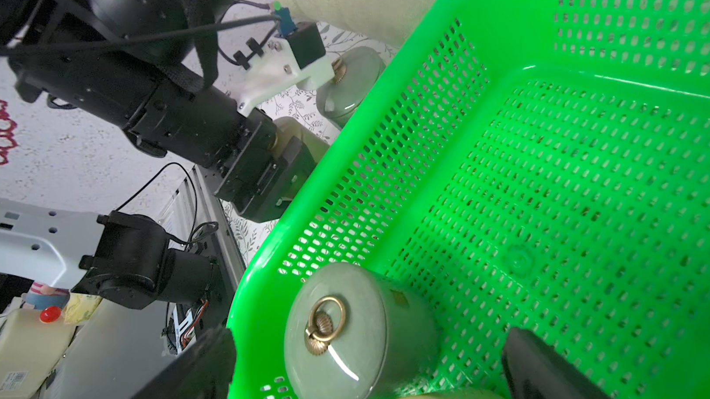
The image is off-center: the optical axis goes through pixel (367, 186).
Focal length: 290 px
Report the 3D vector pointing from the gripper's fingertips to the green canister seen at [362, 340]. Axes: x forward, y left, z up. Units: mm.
(67, 4, -31)
